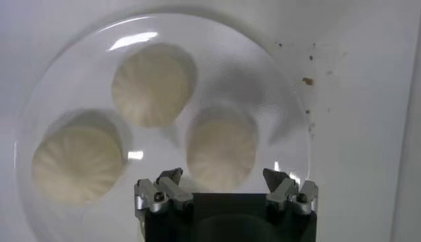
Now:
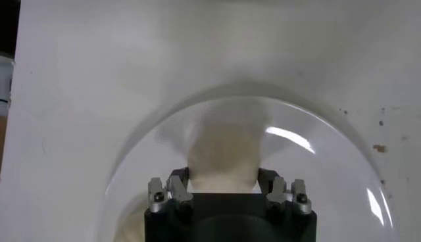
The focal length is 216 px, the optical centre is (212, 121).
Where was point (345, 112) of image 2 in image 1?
[280, 44]
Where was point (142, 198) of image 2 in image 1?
[70, 120]
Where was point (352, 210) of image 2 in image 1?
[279, 137]
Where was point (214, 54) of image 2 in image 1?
out of view
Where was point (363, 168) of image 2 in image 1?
[290, 96]
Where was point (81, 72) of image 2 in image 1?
out of view
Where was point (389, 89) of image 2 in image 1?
[322, 25]
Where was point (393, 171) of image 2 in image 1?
[318, 103]
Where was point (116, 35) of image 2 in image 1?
out of view
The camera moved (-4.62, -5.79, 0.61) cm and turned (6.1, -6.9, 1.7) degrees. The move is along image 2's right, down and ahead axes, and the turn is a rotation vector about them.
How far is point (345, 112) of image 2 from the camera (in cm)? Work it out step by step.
In image 1: (280, 44)
Lens distortion: small
With the camera's turn undone = (280, 44) rotated by (-6.1, 6.9, -1.7) degrees = (305, 64)
Parallax in y = 64 - 112 = -48 px
Pixels from centre = 64 - 121 = -57 px
Depth = (focal length × move down - pixels from centre × move ahead) / parallax = (216 × (-5.79) - (-57) × 0.61) / (-48) = (-1250.64 - (-34.77)) / (-48) = -1215.87 / (-48) = 25.3 cm
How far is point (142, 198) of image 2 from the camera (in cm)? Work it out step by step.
In image 1: (70, 120)
Lens distortion: small
With the camera's turn undone = (70, 120) rotated by (-6.1, 6.9, -1.7) degrees = (104, 146)
Parallax in y = 146 - 198 = -52 px
Pixels from centre = 146 - 121 = 25 px
Depth = (focal length × move down - pixels from centre × move ahead) / parallax = (216 × (-5.79) - 25 × 0.61) / (-52) = (-1250.64 - 15.25) / (-52) = -1265.89 / (-52) = 24.3 cm
